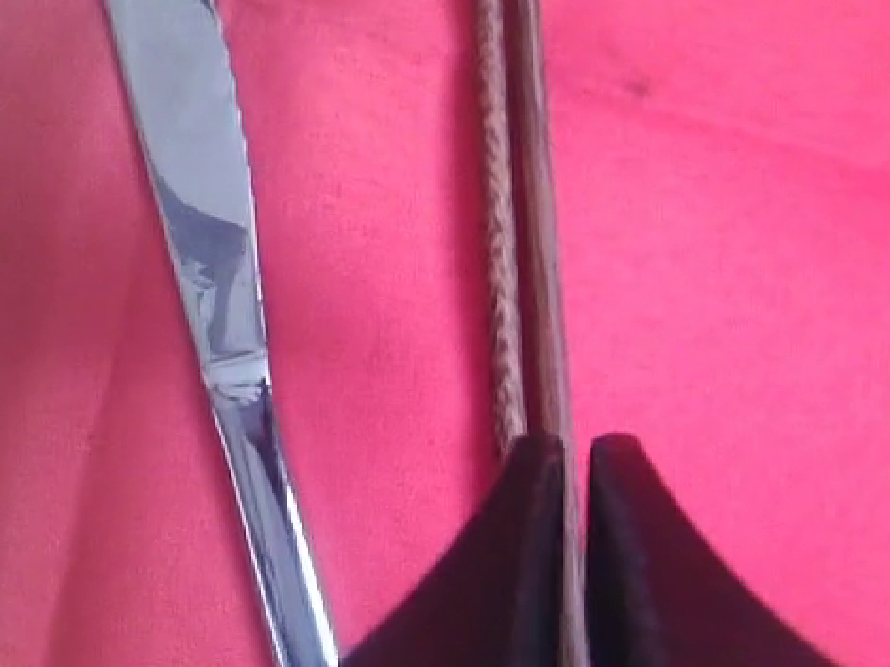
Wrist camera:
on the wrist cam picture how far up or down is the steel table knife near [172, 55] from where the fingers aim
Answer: 4.7 cm up
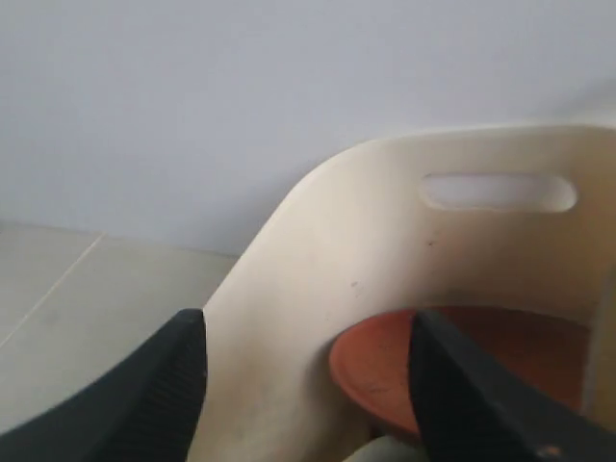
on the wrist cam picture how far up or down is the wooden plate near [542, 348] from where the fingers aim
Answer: 8.0 cm down
